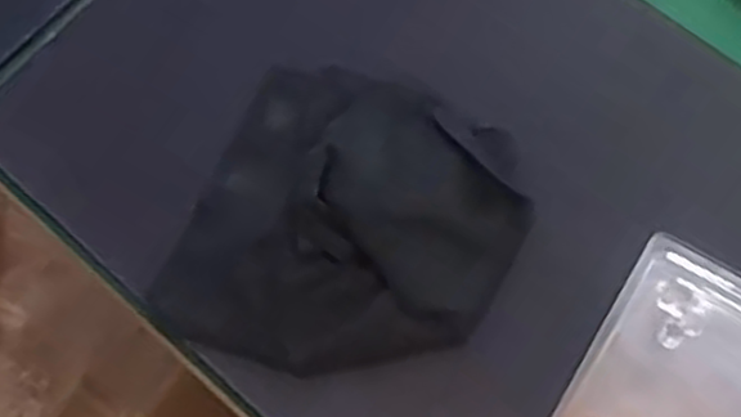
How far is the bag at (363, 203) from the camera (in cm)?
47.6
